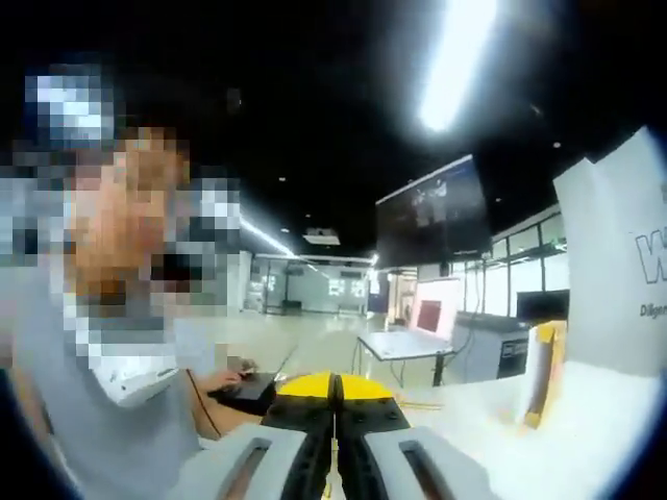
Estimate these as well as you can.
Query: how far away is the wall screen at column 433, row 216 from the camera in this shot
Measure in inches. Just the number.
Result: 29.4
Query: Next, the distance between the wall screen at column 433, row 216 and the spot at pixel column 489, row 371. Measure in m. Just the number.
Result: 1.977
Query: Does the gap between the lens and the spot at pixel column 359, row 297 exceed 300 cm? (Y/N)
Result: Y
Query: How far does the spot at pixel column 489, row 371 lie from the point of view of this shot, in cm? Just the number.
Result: 167.9
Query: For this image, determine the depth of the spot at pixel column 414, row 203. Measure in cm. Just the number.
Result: 83.4
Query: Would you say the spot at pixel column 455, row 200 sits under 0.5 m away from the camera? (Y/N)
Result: N
